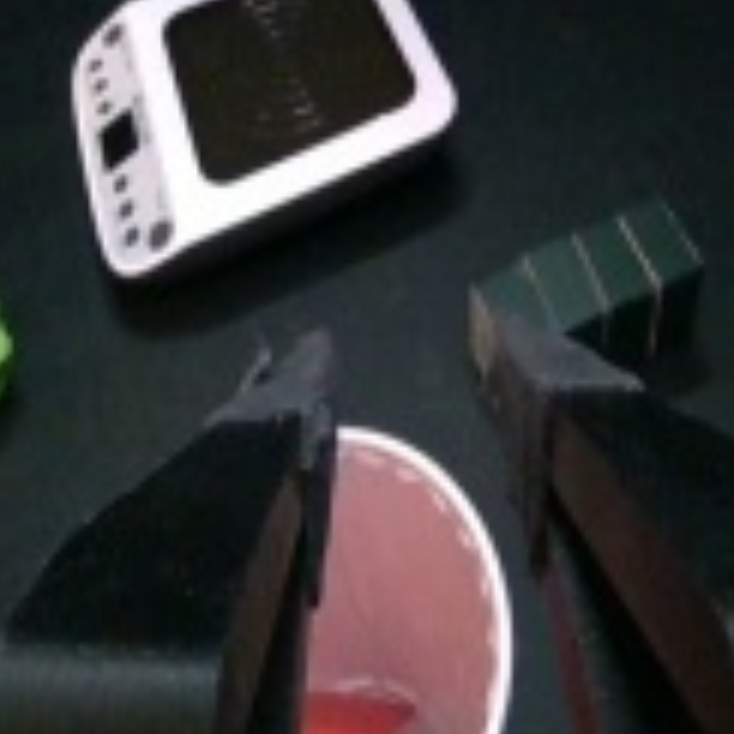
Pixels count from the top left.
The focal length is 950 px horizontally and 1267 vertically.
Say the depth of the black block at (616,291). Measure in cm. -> ~39.1 cm
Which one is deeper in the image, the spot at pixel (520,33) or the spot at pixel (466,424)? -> the spot at pixel (520,33)
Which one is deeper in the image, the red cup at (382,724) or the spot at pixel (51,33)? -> the spot at pixel (51,33)
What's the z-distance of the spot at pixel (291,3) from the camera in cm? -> ~49.8 cm
